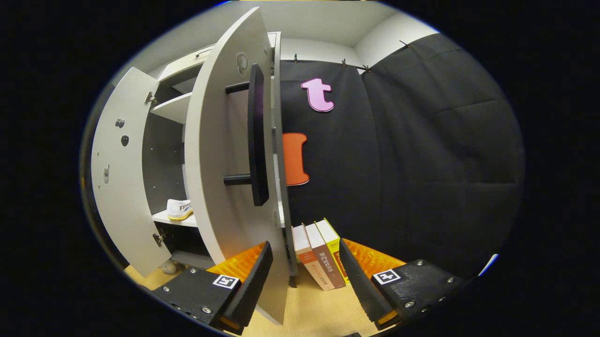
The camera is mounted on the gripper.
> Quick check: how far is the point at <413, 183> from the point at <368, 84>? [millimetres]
857 millimeters
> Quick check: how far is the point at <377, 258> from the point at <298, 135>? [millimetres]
784 millimeters
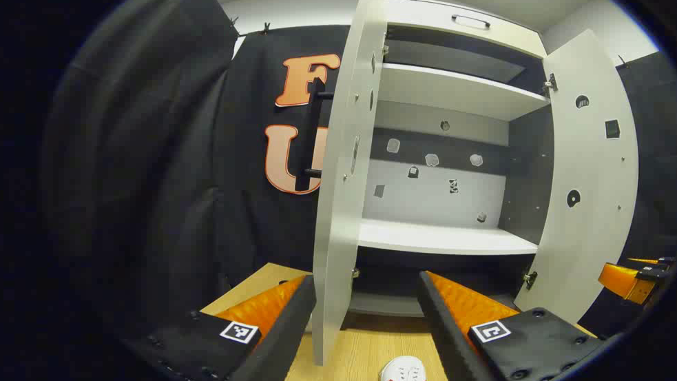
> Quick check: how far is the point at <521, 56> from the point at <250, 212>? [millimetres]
1211 millimeters
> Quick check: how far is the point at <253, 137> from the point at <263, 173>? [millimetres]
179 millimeters
